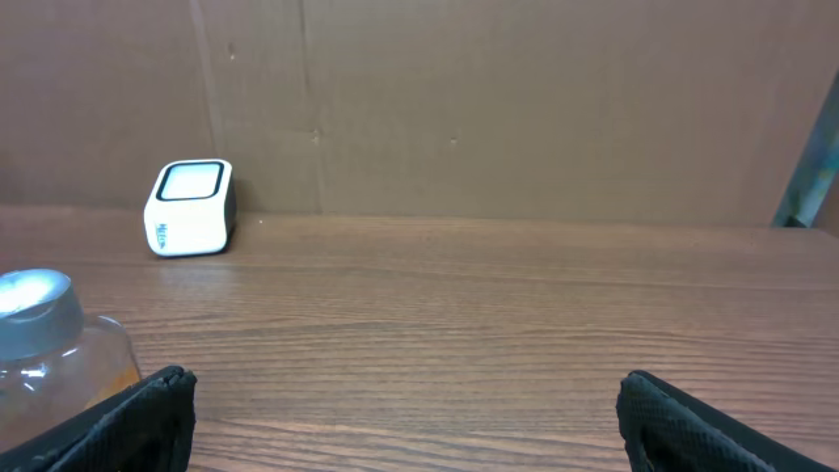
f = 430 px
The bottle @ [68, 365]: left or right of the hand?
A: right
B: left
B: left
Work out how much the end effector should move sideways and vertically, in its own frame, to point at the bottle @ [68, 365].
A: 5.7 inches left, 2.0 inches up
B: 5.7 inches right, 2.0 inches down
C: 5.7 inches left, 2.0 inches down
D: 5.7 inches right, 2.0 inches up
C: 5.7 inches left, 2.0 inches down
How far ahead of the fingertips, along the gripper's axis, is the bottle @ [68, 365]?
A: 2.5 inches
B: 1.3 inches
A: 2.5 inches
